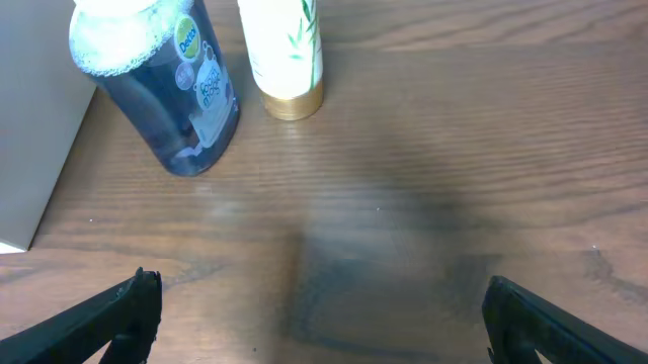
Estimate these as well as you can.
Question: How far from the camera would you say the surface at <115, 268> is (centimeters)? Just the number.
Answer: 19.3

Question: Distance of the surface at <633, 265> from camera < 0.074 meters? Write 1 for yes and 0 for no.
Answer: 0

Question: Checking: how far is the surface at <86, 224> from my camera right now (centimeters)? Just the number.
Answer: 20.8

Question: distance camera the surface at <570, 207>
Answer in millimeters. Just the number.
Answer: 198

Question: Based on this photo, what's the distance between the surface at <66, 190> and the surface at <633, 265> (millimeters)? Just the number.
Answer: 350

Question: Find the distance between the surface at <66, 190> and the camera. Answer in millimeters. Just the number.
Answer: 222

